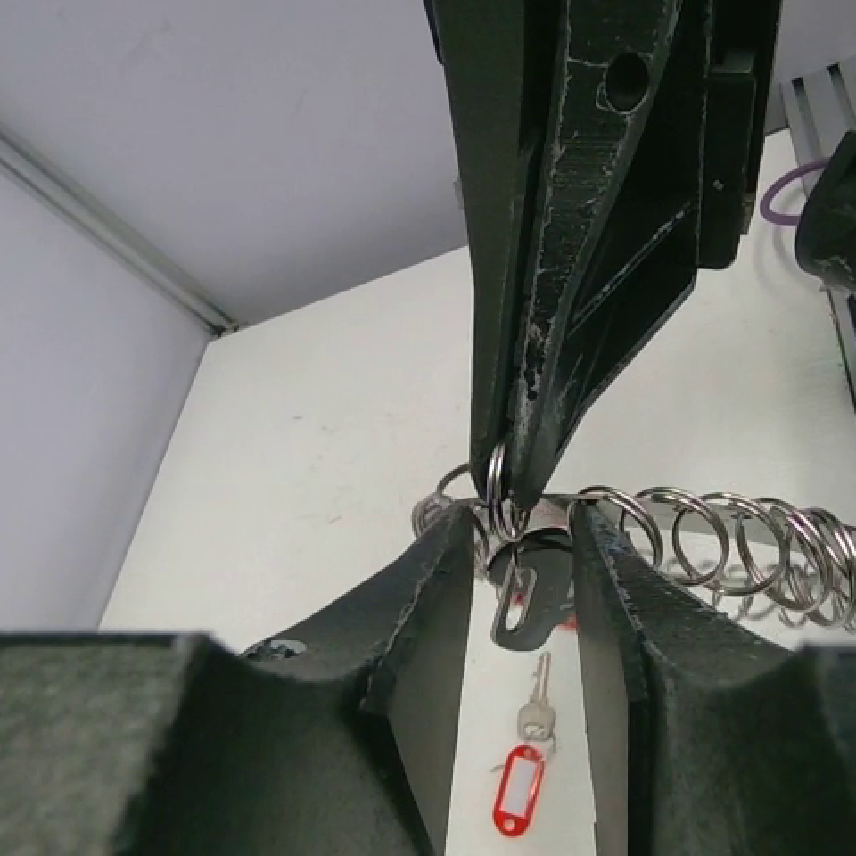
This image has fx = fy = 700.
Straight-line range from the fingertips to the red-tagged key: 32 cm.
